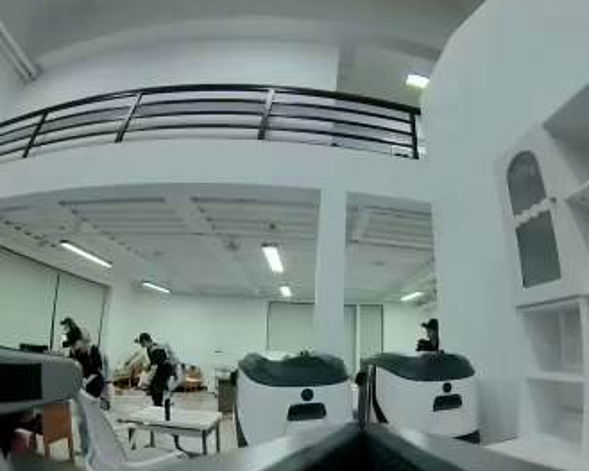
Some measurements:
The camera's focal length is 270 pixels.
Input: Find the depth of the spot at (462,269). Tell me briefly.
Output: The camera is separated from the spot at (462,269) by 169.1 centimeters.
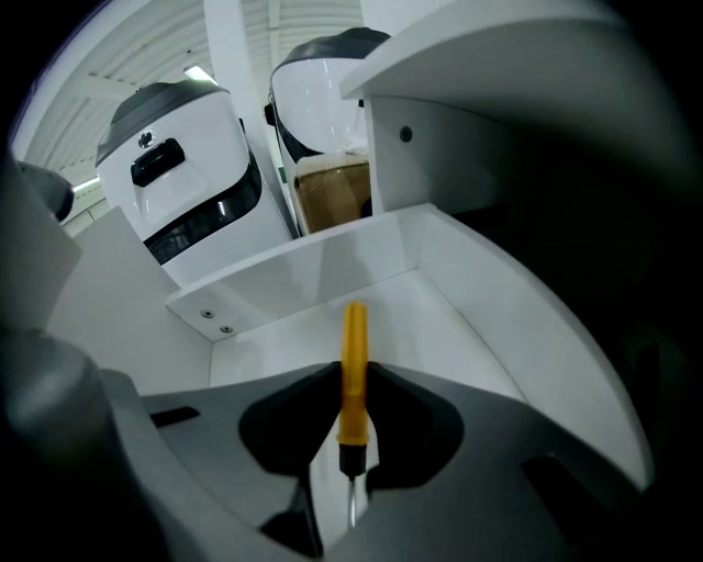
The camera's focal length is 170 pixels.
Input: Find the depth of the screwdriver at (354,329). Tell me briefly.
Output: The camera is separated from the screwdriver at (354,329) by 11.7 centimeters.
